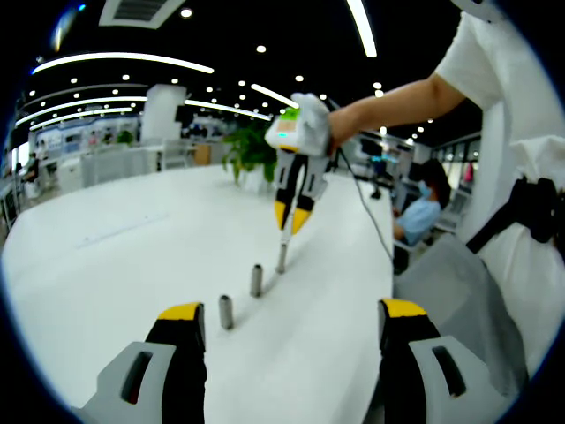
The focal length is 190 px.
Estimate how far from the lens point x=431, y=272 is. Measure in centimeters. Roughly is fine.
26 cm
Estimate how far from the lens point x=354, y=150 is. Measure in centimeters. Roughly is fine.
490 cm
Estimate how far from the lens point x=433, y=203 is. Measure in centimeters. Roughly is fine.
82 cm
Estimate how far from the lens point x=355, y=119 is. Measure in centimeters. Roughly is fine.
26 cm
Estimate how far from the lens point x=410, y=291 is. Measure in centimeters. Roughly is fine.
29 cm
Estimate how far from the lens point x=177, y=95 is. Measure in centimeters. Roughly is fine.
385 cm
